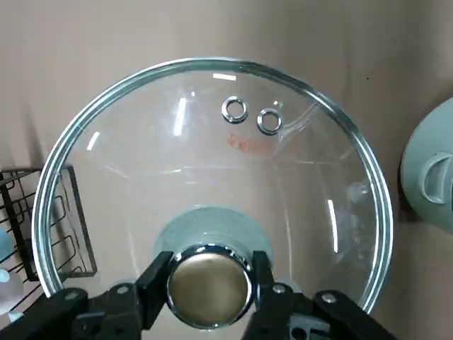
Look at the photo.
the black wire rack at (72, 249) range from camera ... 53.9 centimeters
